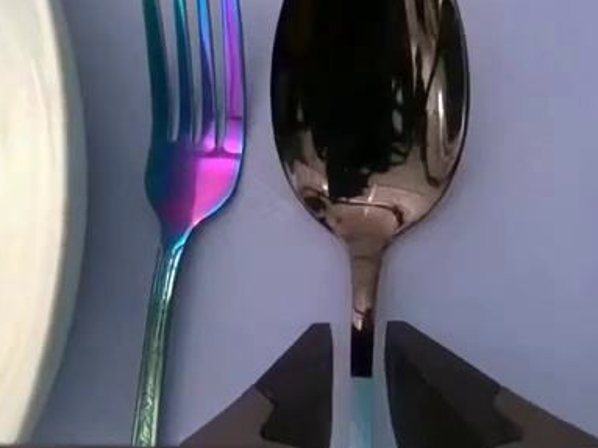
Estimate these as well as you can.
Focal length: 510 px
### Is the rainbow-tined fork near (189, 158) to your left, gripper-wise?
1: Yes
2: No
1: Yes

### Is the shiny dark-bowled spoon near (367, 105) at a distance of less than 8 centimetres from the tips of the gripper fingers?
1: Yes
2: No
1: Yes

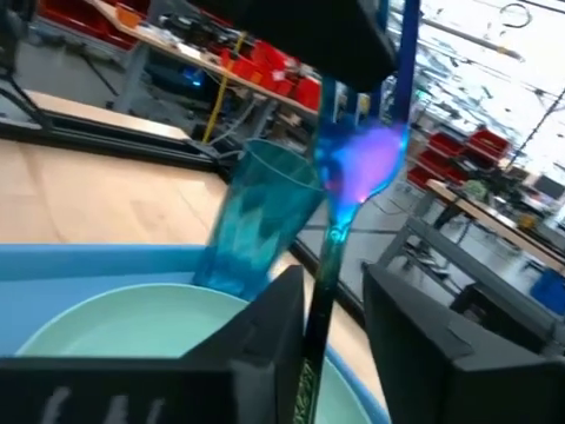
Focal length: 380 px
### Is the handle near (324, 296) at a distance of less than 3 centimetres from the tips of the gripper fingers?
1: Yes
2: No
1: Yes

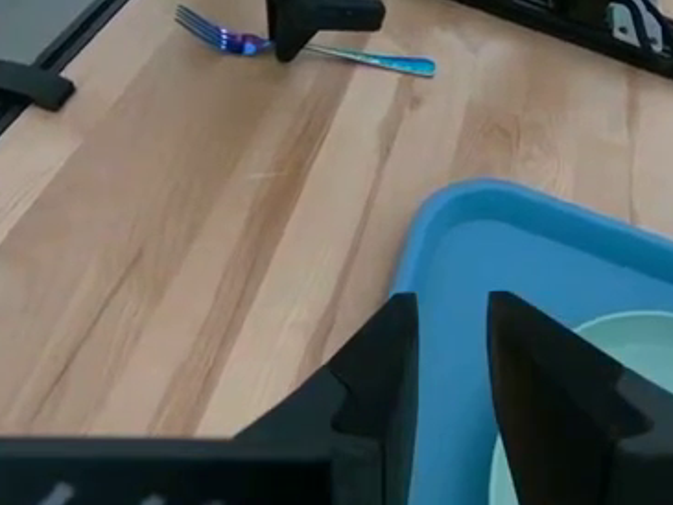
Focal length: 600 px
### Is the tray near (480, 229) at a distance of less than 63 centimetres from the tips of the gripper fingers?
1: Yes
2: No
1: Yes

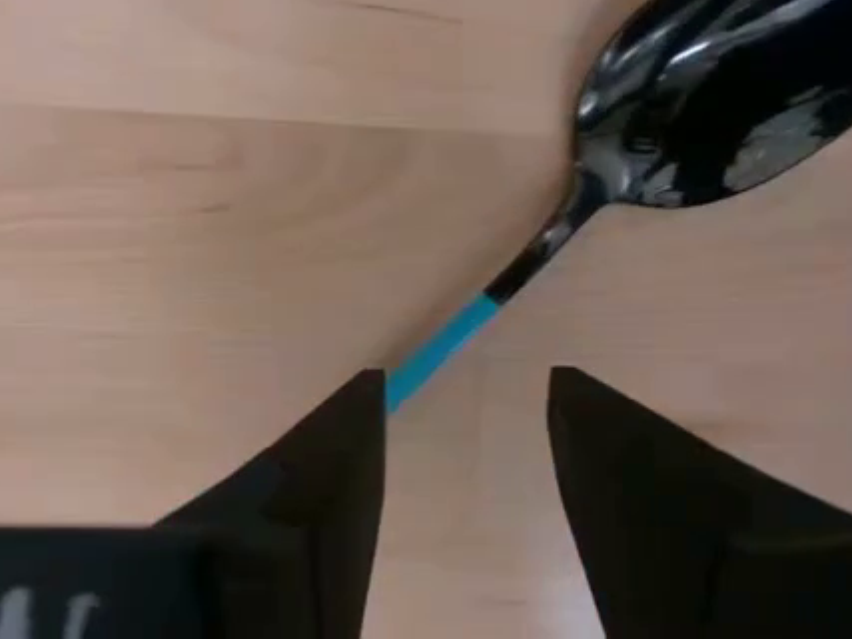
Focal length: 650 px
### Is the dark shiny oval bowl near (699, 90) at a distance of less than 3 centimetres from the tips of the gripper fingers?
1: Yes
2: No
2: No

